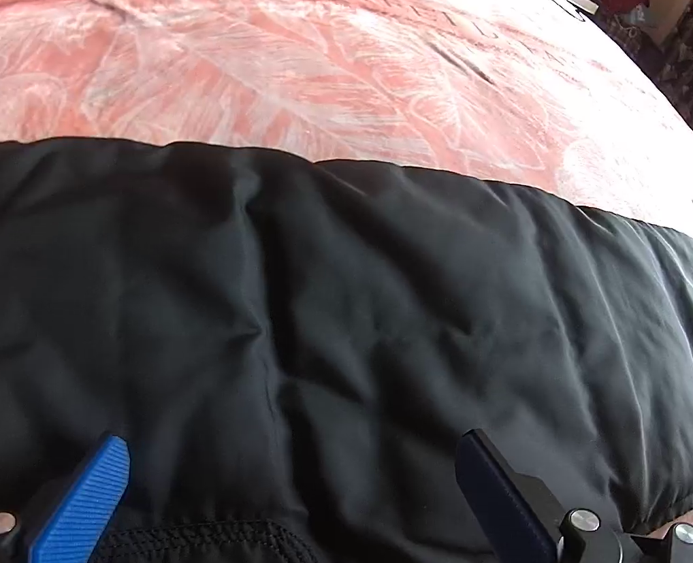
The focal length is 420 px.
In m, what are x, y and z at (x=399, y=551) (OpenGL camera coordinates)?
(0.020, -0.085, -0.112)

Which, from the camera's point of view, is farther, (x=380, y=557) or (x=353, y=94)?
(x=353, y=94)

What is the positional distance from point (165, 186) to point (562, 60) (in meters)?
0.591

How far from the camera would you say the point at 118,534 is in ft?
0.297

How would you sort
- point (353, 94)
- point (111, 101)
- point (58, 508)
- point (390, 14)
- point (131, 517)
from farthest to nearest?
point (390, 14)
point (353, 94)
point (111, 101)
point (131, 517)
point (58, 508)

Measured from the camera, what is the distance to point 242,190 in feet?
0.504

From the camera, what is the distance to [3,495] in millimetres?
80

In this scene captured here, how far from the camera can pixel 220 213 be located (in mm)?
144

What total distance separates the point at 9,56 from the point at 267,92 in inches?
9.42

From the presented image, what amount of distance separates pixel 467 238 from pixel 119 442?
0.152 meters

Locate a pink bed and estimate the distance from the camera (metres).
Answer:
(223,55), 0.268 metres

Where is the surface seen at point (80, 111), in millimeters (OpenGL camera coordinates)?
(-164, 113, -209)

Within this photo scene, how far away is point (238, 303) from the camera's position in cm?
13.3

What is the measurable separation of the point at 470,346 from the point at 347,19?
337mm

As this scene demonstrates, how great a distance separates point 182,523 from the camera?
3.90 inches

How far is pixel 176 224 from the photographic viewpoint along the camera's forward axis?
13.6cm

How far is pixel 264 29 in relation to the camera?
0.988ft
